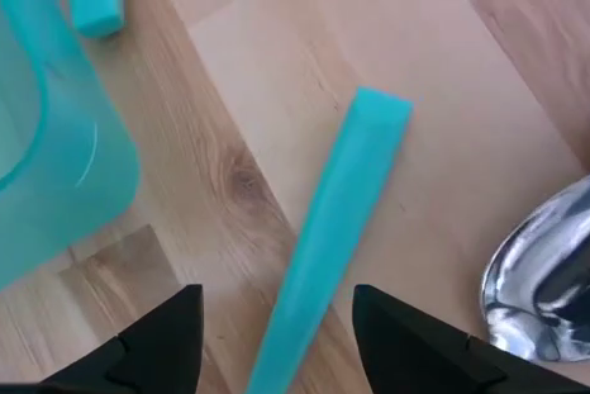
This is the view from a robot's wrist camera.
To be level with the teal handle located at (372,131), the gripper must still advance 32 millimetres.
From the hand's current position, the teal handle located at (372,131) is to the right.
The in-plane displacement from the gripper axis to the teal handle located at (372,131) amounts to 30 millimetres to the right and 42 millimetres up.
